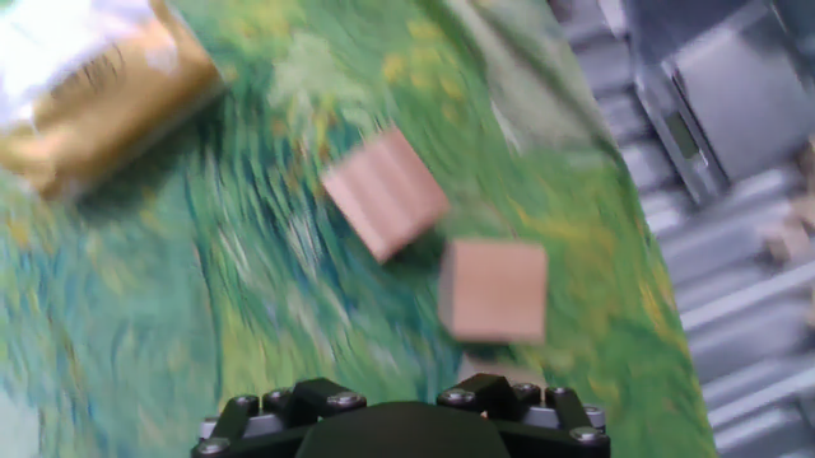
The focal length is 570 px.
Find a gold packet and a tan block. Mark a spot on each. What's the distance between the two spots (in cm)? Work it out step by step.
Gold packet: at (134, 89), depth: about 32.1 cm
Tan block: at (386, 192), depth: about 34.8 cm
Difference across the image: about 14.9 cm
Depth difference = 34.8 - 32.1 = 2.7 cm
Distance = sqrt(difference across the image^2 + depth difference^2) = sqrt(14.9^2 + 2.7^2) = 15.1 cm
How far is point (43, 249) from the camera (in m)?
0.365
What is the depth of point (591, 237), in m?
0.427
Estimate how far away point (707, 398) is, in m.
0.450
